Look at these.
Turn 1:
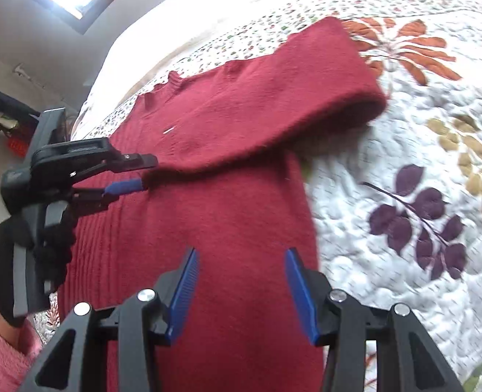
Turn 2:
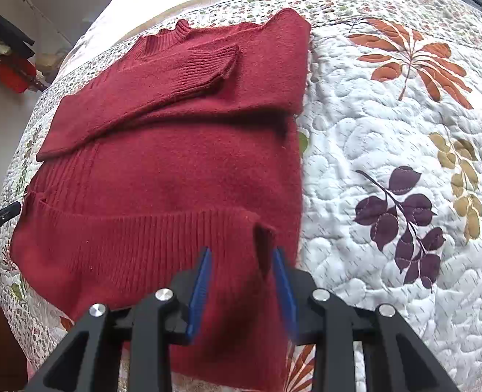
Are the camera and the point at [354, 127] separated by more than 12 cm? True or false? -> true
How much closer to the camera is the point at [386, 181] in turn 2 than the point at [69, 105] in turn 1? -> 177.6 cm
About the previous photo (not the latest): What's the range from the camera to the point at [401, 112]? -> roughly 14.0 cm
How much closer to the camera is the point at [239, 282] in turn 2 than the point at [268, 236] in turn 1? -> 2.7 cm
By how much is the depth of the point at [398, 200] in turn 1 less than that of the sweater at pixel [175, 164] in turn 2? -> 7.5 cm
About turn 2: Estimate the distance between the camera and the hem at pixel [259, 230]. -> roughly 15.5 cm
